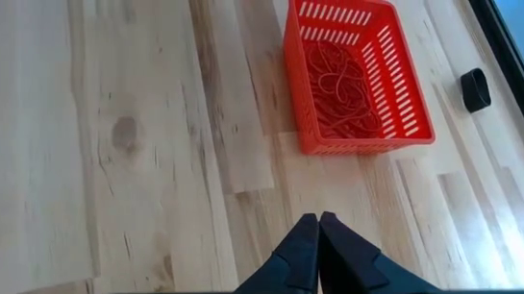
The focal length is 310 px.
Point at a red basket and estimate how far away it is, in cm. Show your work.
Pixel: (357, 24)
Edges: (290, 84), (411, 63)
Size in the image = √((411 − 290)² + (84 − 63)²) = 123 px
True size ≈ 11.5 cm
Depth = focal length × true size ÷ size in the image = 310 × 11.5 ÷ 123 = 29.0 cm
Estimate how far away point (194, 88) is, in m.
0.269
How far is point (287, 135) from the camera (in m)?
0.284
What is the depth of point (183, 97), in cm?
26.3
